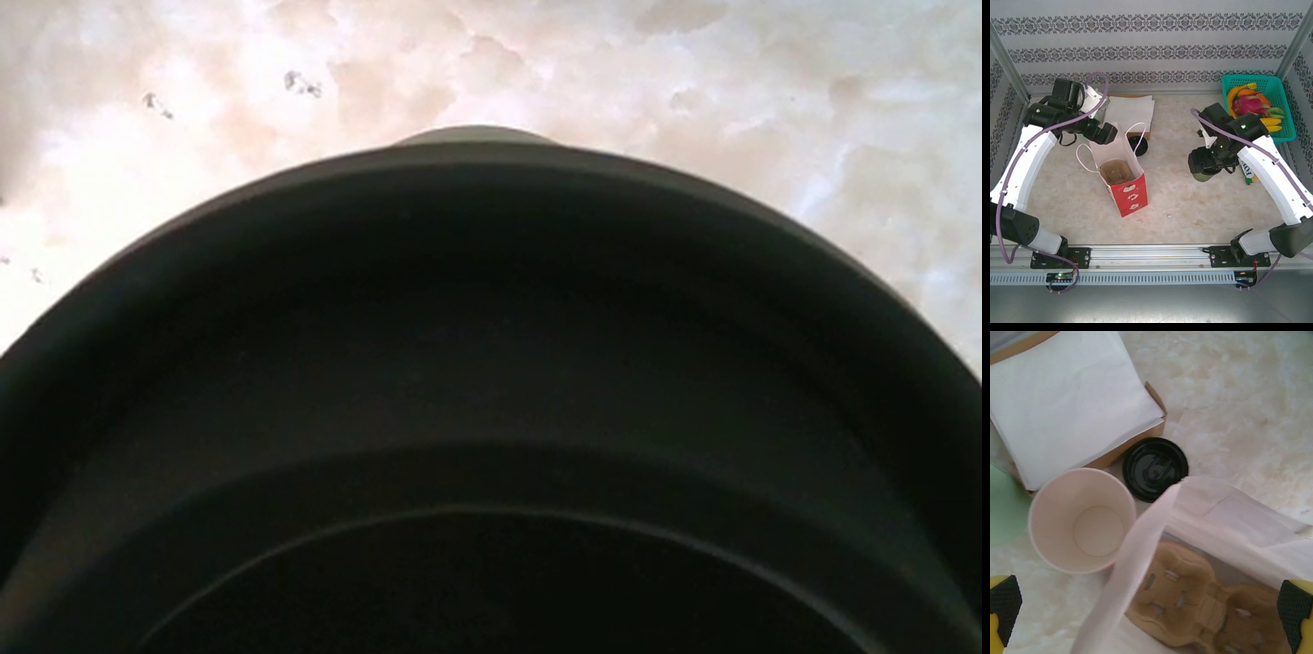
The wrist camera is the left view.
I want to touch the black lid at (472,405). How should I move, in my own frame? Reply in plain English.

Move 1 millimeter left, 42 millimeters up and 24 millimeters back.

